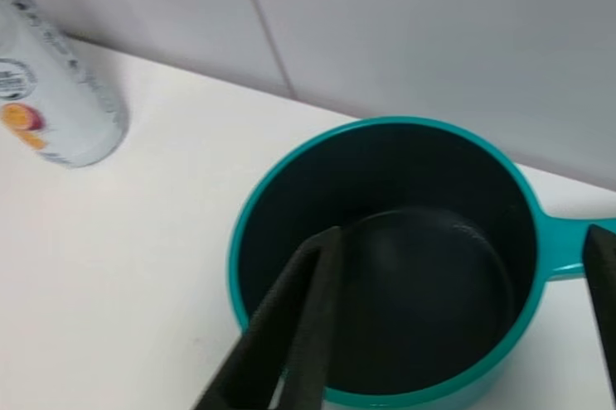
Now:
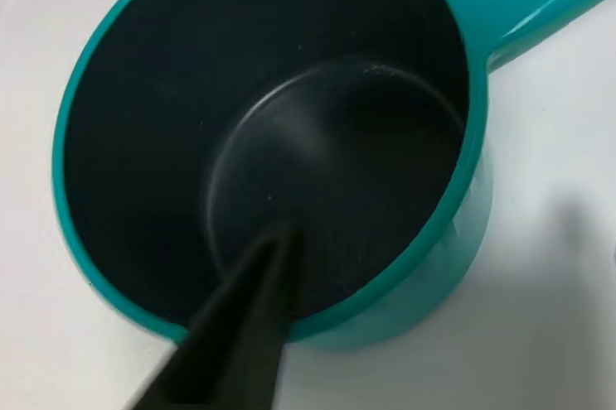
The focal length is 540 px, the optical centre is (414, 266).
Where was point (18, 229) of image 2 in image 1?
[109, 297]
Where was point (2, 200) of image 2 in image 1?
[100, 270]
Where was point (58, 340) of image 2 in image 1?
[125, 399]
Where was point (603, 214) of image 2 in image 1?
[593, 380]
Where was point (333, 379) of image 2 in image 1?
out of view
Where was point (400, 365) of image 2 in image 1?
out of view
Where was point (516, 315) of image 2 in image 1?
out of view
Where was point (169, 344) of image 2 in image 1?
out of view
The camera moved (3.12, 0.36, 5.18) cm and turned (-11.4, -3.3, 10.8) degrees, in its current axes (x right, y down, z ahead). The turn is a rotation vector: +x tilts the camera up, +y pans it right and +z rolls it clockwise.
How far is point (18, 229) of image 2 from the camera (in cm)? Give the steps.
In image 1: (109, 297)
Lens distortion: small
With the camera's turn undone = (109, 297) rotated by (11.4, 3.3, -10.8) degrees = (150, 243)
Parallax in x = 150 - 18 = 132 px
Pixels from centre = 150 - 414 = -264 px
Depth = (focal length · move right - pixels from centre · move ahead) / parallax = (540 · 3.12 - (-264) · 5.18) / 132 = (1684.8 - (-1367.52)) / 132 = 3052.32 / 132 = 23.1 cm
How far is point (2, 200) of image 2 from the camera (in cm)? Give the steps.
In image 1: (100, 270)
Lens distortion: small
With the camera's turn undone = (100, 270) rotated by (11.4, 3.3, -10.8) degrees = (134, 219)
Parallax in x = 134 - 2 = 132 px
Pixels from centre = 134 - 414 = -280 px
Depth = (focal length · move right - pixels from centre · move ahead) / parallax = (540 · 3.12 - (-280) · 5.18) / 132 = (1684.8 - (-1450.4)) / 132 = 3135.2 / 132 = 23.8 cm
